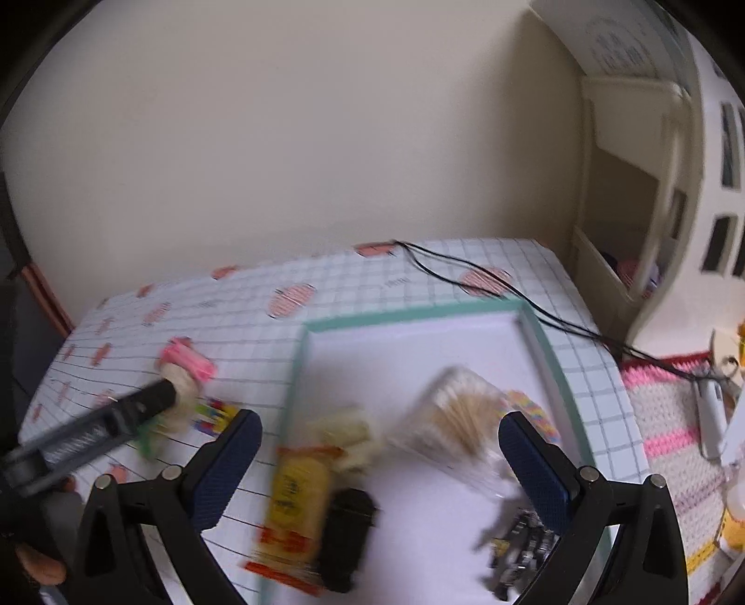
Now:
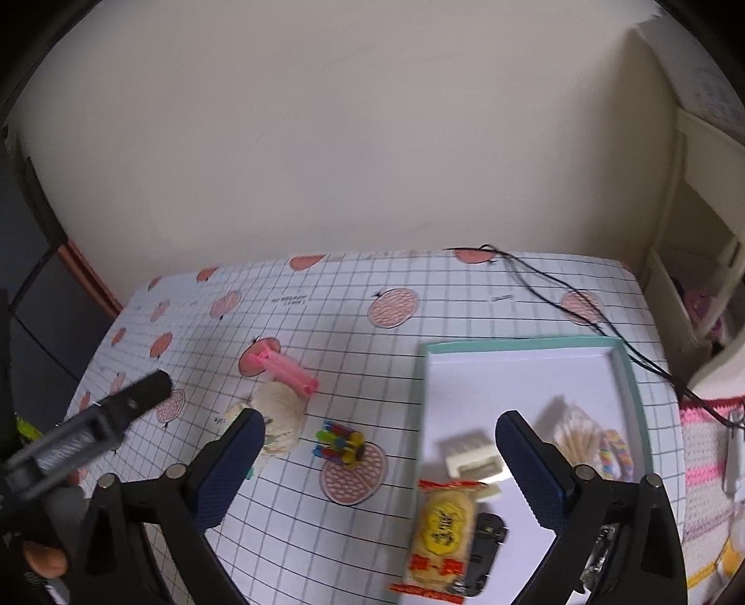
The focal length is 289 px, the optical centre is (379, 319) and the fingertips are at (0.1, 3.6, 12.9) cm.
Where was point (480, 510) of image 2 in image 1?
[340, 482]
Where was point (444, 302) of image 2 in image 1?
[338, 291]
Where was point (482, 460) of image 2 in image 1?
[349, 428]
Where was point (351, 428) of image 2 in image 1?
[232, 407]
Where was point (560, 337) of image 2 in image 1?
[453, 306]
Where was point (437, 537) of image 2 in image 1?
[280, 504]
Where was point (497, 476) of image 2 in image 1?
[363, 445]
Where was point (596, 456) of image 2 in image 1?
[494, 420]
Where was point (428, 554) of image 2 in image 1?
[271, 524]
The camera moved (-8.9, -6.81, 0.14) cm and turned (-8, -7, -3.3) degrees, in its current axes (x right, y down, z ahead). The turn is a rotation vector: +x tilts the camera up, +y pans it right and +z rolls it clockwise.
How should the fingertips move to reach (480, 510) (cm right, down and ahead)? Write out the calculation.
In image 1: (340, 482)
Lens distortion: too large to triangulate
Estimated depth ≈ 20.1 cm
Right of the camera ≈ 8.9 cm
Down from the camera ≈ 16.8 cm
Offset = (right, down, depth) − fingertips = (8.9, 16.8, 20.1) − (0.1, 3.6, 12.9) = (8.8, 13.2, 7.2) cm
If I closed now, would that point be between the fingertips? no
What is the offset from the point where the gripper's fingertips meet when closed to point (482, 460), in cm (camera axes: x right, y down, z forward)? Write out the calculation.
In image 1: (349, 428)
Lens distortion: too large to triangulate
Estimated depth ≈ 21.7 cm
Right of the camera ≈ 8.9 cm
Down from the camera ≈ 12.2 cm
Offset = (right, down, depth) − fingertips = (8.9, 12.2, 21.7) − (0.1, 3.6, 12.9) = (8.8, 8.6, 8.8) cm
If I closed now, would that point be between the fingertips? no
